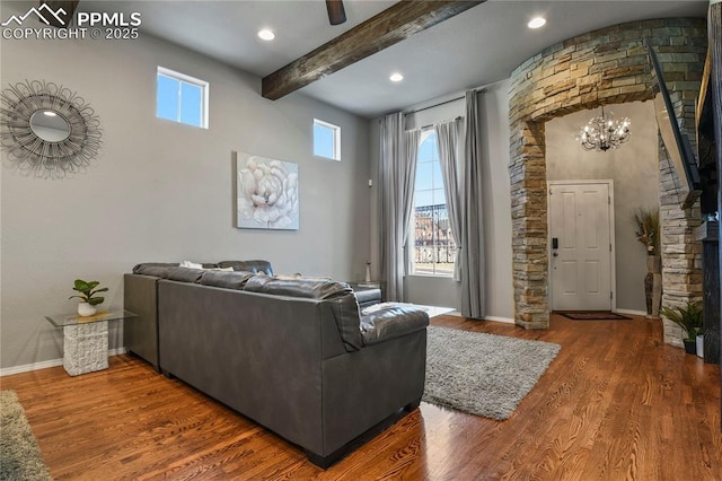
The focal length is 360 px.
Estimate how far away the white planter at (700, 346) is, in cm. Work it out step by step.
Edge pixels: (700, 334), (700, 357)
Real size ≈ 20.8 cm
Apparent size = 357 - 334 = 23 px
Distance from the camera = focal length × real size / apparent size = 360 × 20.8 / 23 = 325.6 cm
